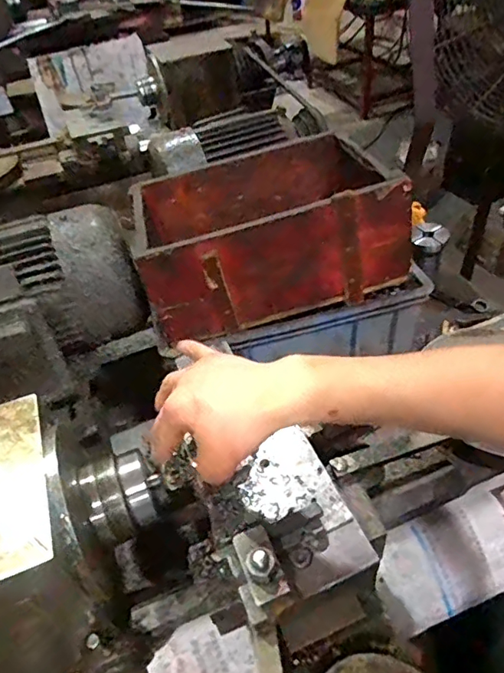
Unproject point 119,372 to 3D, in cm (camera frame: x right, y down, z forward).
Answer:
(-24.0, 6.4, 90.8)

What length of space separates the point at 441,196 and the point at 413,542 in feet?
7.860

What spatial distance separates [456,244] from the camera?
88.94 inches

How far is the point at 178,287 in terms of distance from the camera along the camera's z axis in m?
0.642

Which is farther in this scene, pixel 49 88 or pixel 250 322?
pixel 49 88

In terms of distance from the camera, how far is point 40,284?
2.092 feet

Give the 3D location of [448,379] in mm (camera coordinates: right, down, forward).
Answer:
(119, 26, 305)

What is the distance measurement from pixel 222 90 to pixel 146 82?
184 millimetres

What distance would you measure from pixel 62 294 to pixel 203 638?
43.2 cm

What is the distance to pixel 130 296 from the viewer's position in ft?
2.221

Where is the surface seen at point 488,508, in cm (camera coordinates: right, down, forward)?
(27.5, 20.0, 58.5)

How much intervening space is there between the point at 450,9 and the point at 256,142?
1.734m

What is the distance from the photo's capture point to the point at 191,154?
0.919 metres

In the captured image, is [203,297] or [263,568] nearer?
[263,568]

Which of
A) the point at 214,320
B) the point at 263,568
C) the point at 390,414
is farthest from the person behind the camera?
the point at 214,320

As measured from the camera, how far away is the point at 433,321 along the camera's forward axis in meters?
0.894

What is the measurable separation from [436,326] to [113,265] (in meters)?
0.563

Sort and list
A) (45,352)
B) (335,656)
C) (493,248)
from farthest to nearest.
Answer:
(493,248) → (45,352) → (335,656)

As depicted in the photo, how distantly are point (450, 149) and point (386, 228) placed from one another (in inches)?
79.97

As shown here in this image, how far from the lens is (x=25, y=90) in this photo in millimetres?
2490

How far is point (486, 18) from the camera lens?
1.898 metres

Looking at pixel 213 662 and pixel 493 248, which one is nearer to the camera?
pixel 213 662

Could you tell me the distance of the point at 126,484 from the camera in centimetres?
42.2
